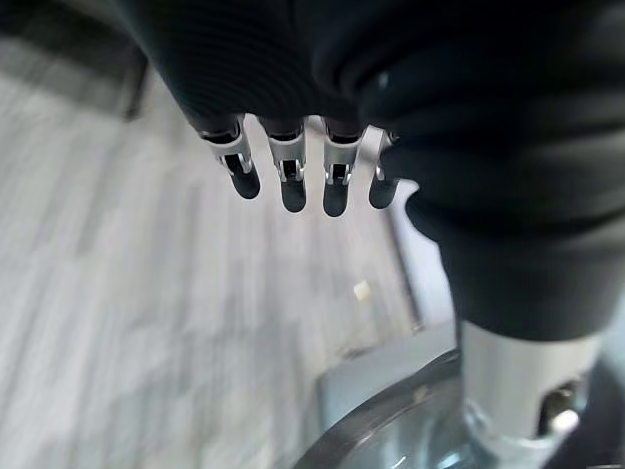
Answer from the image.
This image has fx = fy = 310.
- How far away from the viewer does pixel (55, 276) sit? Measure in cm. Just the number.
= 56.2
- Depth estimate for pixel (246, 453), please. Measure in cm. Just the number.
= 56.5
- How far is pixel (47, 353) from me, looking through this camera? Measure in cm. Just the number.
= 49.5
- I'd like to know the distance between pixel (55, 276) and pixel (450, 113). Measure in cm. Just the number.
= 70.4
- How far away from the viewer does pixel (450, 113) sit? Measure in cm. Just the number.
= 4.9
- What's the depth of pixel (280, 400) in this frame? Measure in cm. Just the number.
= 66.1
